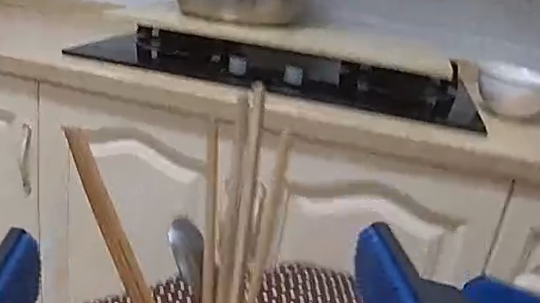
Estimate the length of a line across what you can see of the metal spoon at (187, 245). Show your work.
Physical size ≈ 4.3 cm
Endpoints: (178, 217), (201, 288)
Size in pixels = √((201 − 178)² + (288 − 217)²) = 75 px
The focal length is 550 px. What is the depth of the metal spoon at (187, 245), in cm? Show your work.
Distance = focal length × physical size ÷ size in pixels = 550 × 4.3 ÷ 75 = 31.5 cm
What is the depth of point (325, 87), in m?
0.954
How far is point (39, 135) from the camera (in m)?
0.997
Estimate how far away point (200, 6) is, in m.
1.055
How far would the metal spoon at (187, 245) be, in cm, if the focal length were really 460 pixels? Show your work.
Distance = focal length × physical size ÷ size in pixels = 460 × 4.3 ÷ 75 = 26.4 cm
